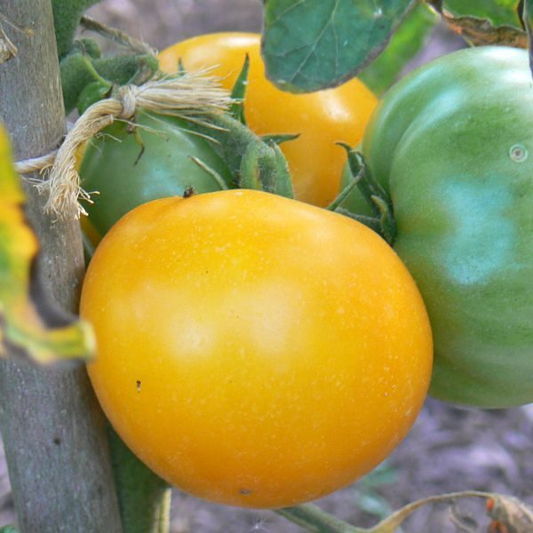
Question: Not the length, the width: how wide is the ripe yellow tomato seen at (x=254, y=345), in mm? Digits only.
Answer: 73

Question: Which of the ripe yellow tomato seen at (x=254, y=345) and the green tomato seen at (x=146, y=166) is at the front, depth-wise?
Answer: ripe yellow tomato

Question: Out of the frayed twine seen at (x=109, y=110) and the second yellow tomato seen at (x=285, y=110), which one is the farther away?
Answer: second yellow tomato

